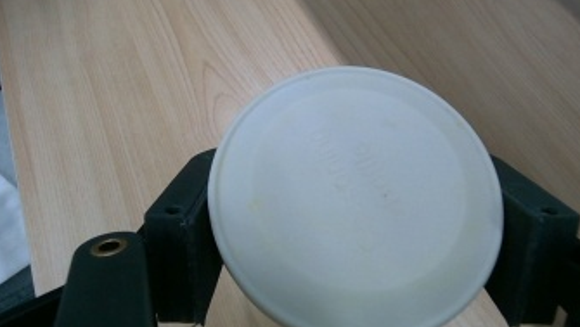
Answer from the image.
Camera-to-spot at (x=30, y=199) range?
27.3 centimetres
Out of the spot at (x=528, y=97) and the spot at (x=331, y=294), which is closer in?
the spot at (x=331, y=294)
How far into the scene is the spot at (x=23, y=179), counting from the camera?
28.1 centimetres
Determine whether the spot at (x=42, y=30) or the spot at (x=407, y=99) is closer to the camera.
the spot at (x=407, y=99)
